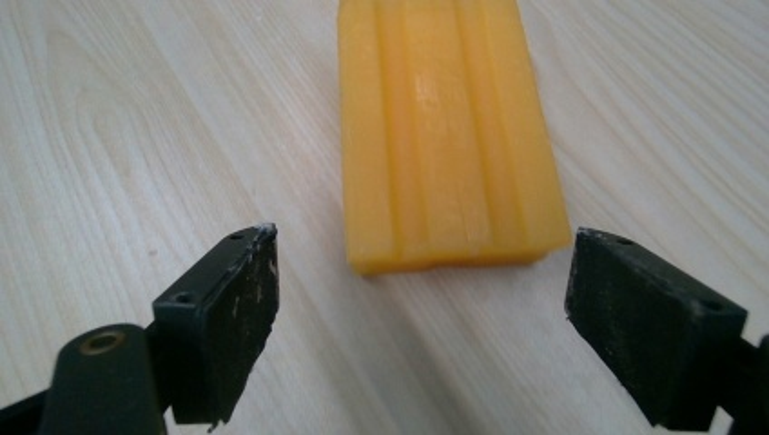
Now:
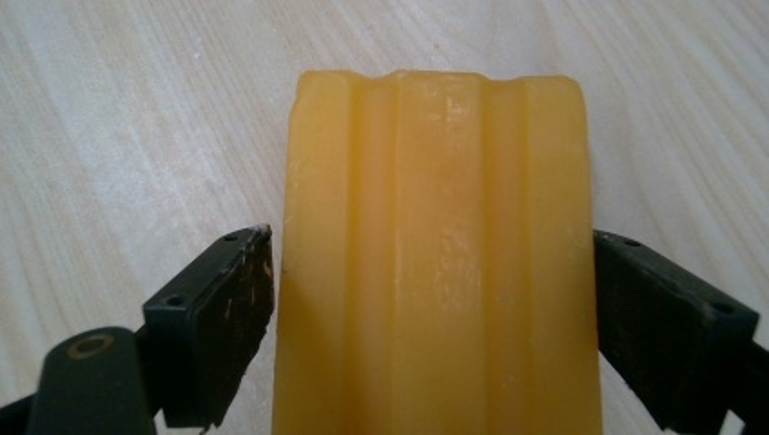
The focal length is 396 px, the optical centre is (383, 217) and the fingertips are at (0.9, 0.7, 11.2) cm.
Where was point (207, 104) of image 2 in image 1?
[271, 49]
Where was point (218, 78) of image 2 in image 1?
[275, 30]
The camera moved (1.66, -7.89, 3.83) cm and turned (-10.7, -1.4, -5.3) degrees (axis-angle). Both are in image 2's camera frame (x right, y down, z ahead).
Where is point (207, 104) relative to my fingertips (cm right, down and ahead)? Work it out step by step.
In image 1: (271, 49)
Lens distortion: small
Without the rotation = (271, 49) rotated by (10.7, 1.4, 5.3) degrees = (291, -56)
Parallax in y = -56 - 104 = -160 px
Pixels from centre = -56 - 217 = -273 px
Depth = (focal length * move down - pixels from centre * move ahead) / parallax = (396 * (-7.89) - (-273) * 3.83) / (-160) = (-3124.44 - (-1045.59)) / (-160) = -2078.85 / (-160) = 13.0 cm
Right of the camera = (x - centre x) * depth / focal length = (207 - 383) * 13.0 / 396 = -5.8 cm
Down from the camera = (y - centre y) * depth / focal length = (104 - 217) * 13.0 / 396 = -3.7 cm
From the fingertips = (right, down, depth) - fingertips = (-5.8, -3.7, 13.0) - (0.9, 0.7, 11.2) = (-6.7, -4.4, 1.8) cm
Between the fingers? no
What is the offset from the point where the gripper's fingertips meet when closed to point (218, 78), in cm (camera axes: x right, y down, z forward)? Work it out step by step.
In image 1: (275, 30)
Lens distortion: small
Without the rotation = (275, 30) rotated by (10.7, 1.4, 5.3) degrees = (296, -79)
Parallax in y = -79 - 78 = -157 px
Pixels from centre = -79 - 217 = -296 px
Depth = (focal length * move down - pixels from centre * move ahead) / parallax = (396 * (-7.89) - (-296) * 3.83) / (-157) = (-3124.44 - (-1133.68)) / (-157) = -1990.76 / (-157) = 12.7 cm
Right of the camera = (x - centre x) * depth / focal length = (218 - 383) * 12.7 / 396 = -5.3 cm
Down from the camera = (y - centre y) * depth / focal length = (78 - 217) * 12.7 / 396 = -4.5 cm
From the fingertips = (right, down, depth) - fingertips = (-5.3, -4.5, 12.7) - (0.9, 0.7, 11.2) = (-6.2, -5.2, 1.5) cm
Between the fingers? no
